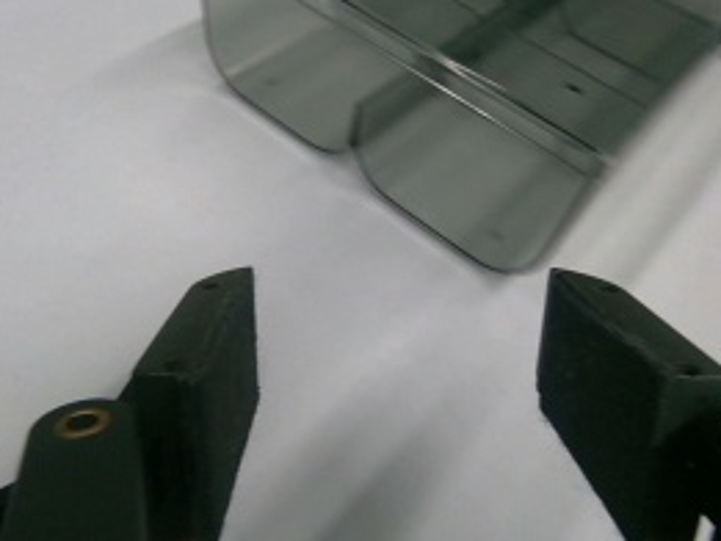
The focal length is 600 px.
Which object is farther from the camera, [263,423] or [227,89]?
[227,89]

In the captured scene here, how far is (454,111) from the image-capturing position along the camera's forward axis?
133 mm

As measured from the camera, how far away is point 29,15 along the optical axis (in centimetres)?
20.5

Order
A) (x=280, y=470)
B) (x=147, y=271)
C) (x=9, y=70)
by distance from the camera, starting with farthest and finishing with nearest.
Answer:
(x=9, y=70)
(x=147, y=271)
(x=280, y=470)

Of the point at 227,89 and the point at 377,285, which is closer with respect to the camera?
the point at 377,285

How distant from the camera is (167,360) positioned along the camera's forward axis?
0.234ft

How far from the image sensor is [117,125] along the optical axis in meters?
0.180

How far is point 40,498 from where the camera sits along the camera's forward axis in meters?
0.054

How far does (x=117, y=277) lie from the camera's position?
0.150 metres

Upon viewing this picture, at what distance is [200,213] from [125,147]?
0.034m

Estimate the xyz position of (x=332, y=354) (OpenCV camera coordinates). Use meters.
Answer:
(-0.007, 0.020, 0.145)

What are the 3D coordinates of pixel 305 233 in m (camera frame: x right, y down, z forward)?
(-0.015, -0.010, 0.165)

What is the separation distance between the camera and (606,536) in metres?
0.128

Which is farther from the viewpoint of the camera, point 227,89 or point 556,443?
point 227,89

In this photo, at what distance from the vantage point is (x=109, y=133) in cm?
17.8

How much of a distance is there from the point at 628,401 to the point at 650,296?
0.104 m

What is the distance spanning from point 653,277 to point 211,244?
0.123 meters

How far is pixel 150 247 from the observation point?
15.7 centimetres

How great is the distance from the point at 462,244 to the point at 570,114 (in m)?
0.077

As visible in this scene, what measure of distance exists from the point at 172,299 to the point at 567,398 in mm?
98

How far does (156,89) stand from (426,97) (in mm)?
99

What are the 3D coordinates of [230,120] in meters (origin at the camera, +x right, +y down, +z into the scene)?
(-0.041, -0.047, 0.187)

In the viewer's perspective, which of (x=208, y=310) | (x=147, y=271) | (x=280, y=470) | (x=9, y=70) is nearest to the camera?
(x=208, y=310)
